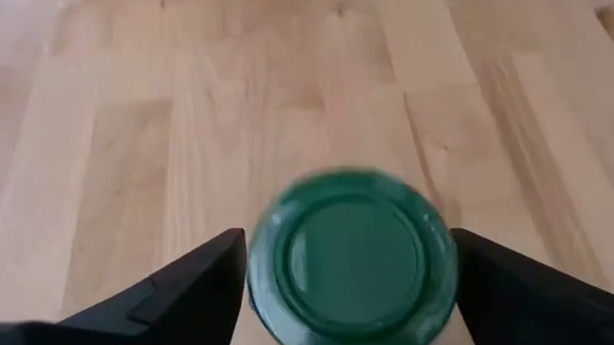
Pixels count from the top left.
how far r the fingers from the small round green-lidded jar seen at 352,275 around 28 mm
